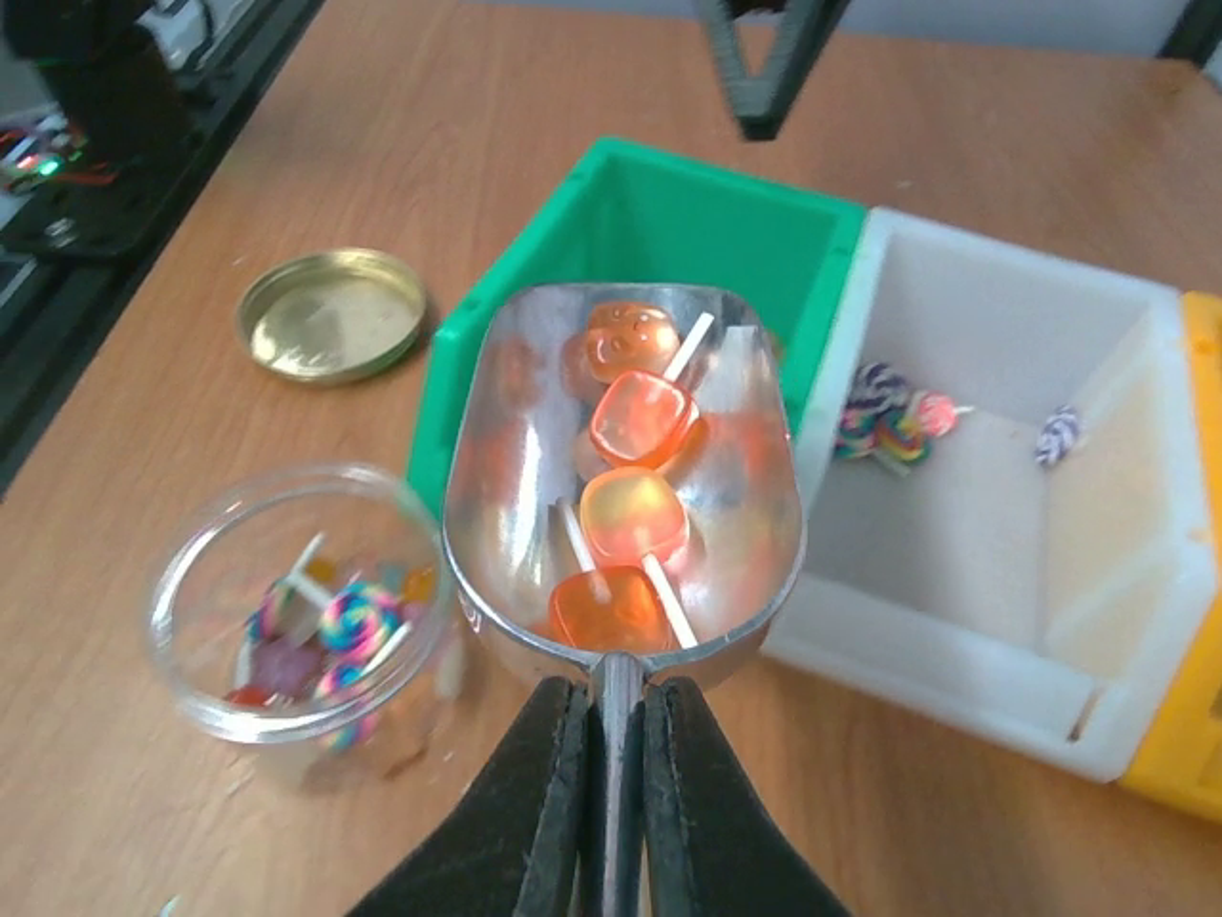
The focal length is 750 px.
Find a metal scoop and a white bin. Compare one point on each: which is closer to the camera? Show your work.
Metal scoop: at (520, 457), depth ~ 13.2 cm
White bin: at (995, 593), depth ~ 28.8 cm
Comparison: 13.2 < 28.8
Closer to the camera: metal scoop
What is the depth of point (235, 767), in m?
0.234
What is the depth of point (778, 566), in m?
0.114
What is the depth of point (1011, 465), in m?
0.327
